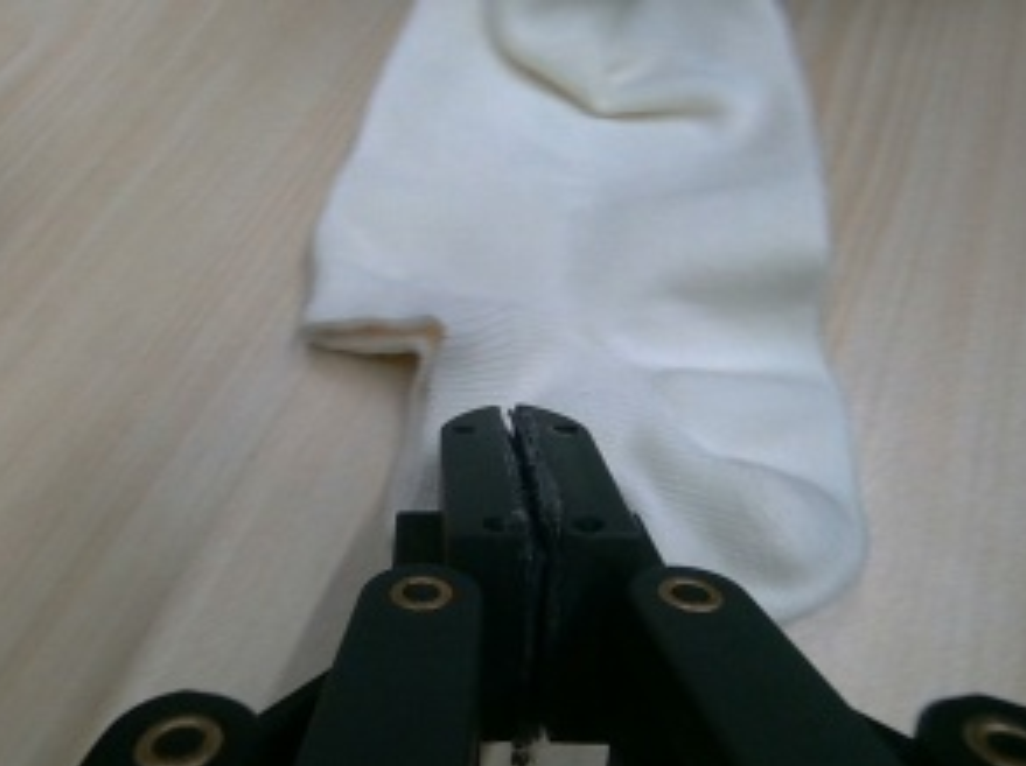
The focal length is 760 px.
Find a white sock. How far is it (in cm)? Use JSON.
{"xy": [572, 232], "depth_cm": 12.7}
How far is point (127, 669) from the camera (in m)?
0.105
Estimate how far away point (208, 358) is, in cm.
12.9
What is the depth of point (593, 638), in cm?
7.6
